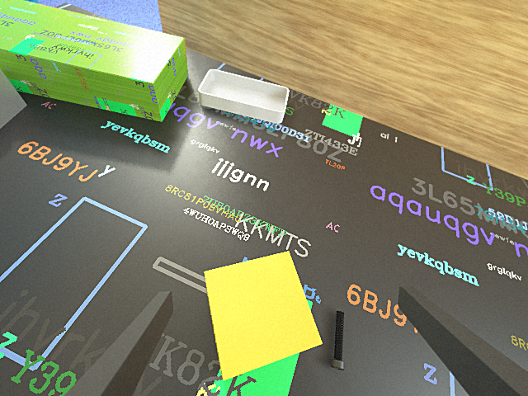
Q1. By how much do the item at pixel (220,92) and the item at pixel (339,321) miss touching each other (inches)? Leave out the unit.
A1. 8.3

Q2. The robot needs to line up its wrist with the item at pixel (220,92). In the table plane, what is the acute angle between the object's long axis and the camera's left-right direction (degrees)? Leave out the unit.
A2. 10

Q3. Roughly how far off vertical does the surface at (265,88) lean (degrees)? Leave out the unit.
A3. 2

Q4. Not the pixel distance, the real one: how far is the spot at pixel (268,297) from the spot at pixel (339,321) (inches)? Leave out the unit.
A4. 3.0

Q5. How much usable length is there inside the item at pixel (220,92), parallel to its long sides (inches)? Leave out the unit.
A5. 3.9

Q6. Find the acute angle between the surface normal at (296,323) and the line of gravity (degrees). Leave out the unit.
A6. 0

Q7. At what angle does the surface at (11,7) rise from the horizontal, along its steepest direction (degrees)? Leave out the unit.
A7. 0

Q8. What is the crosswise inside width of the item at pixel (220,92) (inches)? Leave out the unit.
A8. 1.9

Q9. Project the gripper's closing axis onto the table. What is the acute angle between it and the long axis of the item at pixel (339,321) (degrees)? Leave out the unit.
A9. 76

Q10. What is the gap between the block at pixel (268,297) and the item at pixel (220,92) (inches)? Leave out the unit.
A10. 7.2

